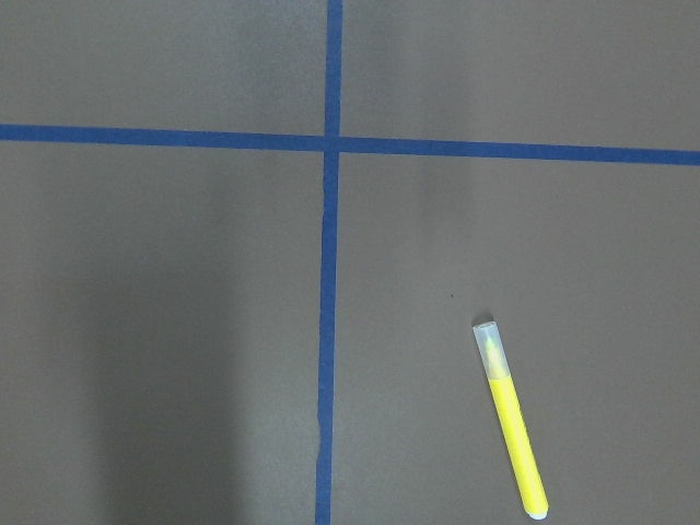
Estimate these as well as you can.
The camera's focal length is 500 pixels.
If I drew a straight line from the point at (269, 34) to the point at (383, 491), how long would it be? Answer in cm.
approx. 31.4 cm
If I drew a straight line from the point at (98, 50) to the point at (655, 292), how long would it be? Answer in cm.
approx. 41.1 cm
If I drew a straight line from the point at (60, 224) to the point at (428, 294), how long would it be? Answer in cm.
approx. 24.3 cm
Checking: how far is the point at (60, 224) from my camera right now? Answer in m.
approx. 0.322 m
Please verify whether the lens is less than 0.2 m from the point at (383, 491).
no
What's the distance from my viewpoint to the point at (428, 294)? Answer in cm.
approx. 34.2 cm
